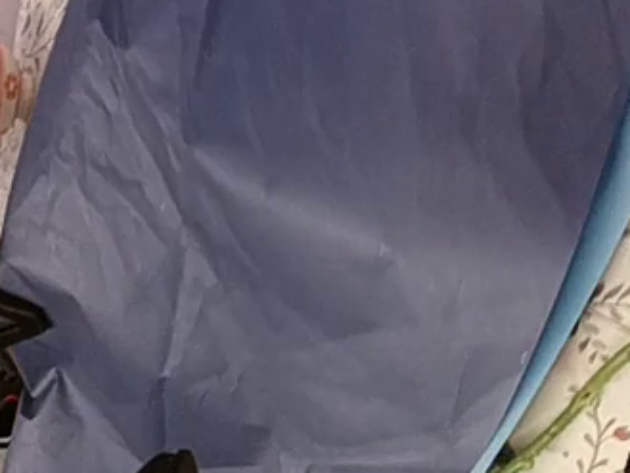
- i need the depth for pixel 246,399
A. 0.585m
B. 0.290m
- B
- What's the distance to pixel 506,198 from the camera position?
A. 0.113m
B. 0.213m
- B
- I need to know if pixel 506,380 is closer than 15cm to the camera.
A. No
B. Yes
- A
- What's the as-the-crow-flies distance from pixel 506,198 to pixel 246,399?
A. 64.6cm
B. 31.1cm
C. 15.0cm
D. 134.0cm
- C
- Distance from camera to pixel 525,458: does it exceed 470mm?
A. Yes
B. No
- B
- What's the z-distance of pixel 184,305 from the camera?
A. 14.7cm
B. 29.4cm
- B
